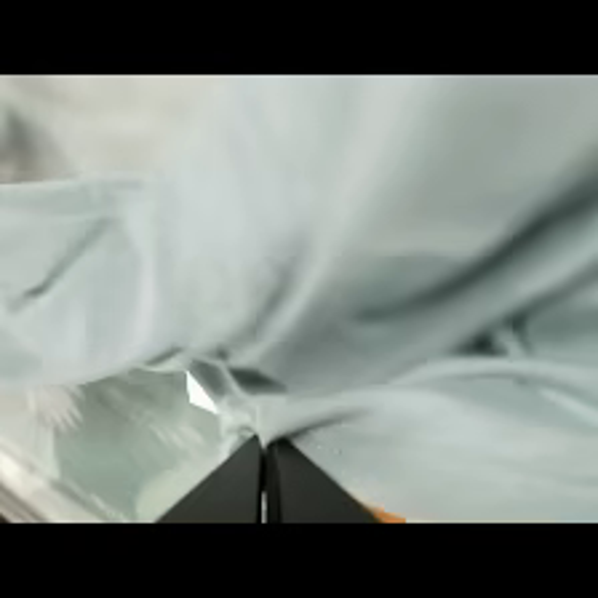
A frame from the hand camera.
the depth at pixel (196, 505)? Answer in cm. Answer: I'd estimate 13.9 centimeters.
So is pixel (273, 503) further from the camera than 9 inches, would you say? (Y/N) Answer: N
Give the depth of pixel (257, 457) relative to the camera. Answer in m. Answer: The depth is 0.173 meters.
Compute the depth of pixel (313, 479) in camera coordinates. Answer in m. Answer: The camera is 0.156 meters from pixel (313, 479).
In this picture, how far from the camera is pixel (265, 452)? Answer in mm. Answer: Somewhere near 178 millimeters.
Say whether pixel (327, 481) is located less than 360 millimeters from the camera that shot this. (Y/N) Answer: Y
